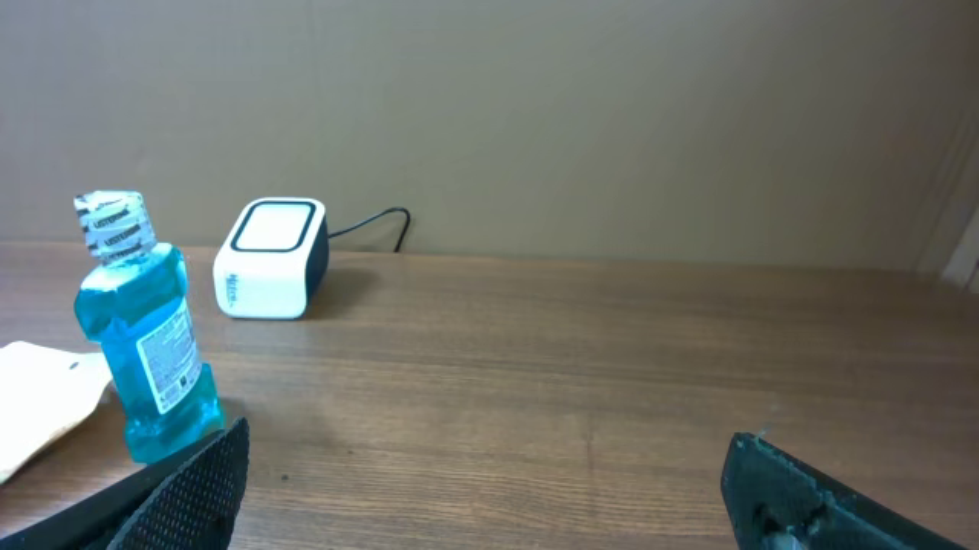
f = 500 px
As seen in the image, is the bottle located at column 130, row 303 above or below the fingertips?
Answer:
In the image, the bottle located at column 130, row 303 is above the fingertips.
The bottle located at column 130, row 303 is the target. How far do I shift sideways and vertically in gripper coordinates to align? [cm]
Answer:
Aligning the claw with the bottle located at column 130, row 303 in gripper coordinates takes 19.8 cm left and 5.8 cm down.
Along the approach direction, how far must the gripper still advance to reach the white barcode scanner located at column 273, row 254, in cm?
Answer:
The white barcode scanner located at column 273, row 254: 36.7 cm.
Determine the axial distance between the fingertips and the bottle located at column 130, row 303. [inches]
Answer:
I'd say 6.7 in.
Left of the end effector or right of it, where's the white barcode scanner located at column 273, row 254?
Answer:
For the white barcode scanner located at column 273, row 254, it's left.
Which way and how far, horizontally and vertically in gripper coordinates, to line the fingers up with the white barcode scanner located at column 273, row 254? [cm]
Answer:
Aligning the claw with the white barcode scanner located at column 273, row 254 in the gripper's frame takes 20.6 cm left and 11.0 cm down.
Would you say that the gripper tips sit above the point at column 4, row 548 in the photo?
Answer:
Yes.
